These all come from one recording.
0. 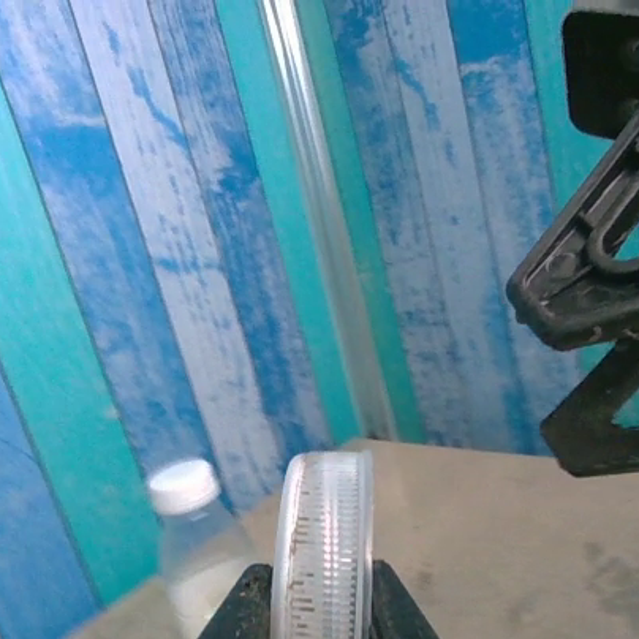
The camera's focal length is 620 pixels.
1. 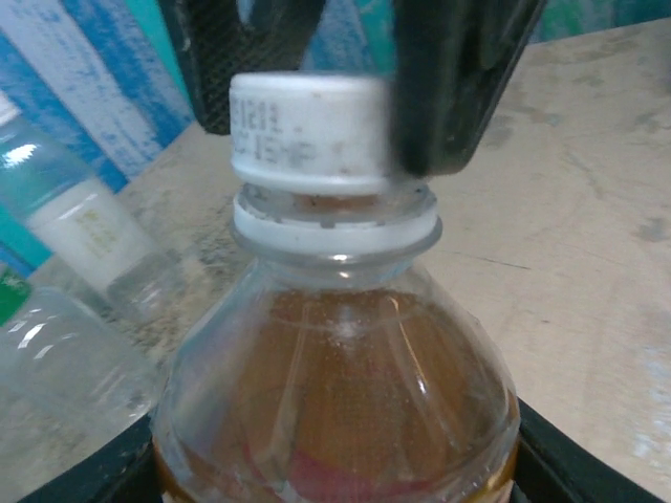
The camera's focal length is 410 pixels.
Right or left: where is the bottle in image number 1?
left
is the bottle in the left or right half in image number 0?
left
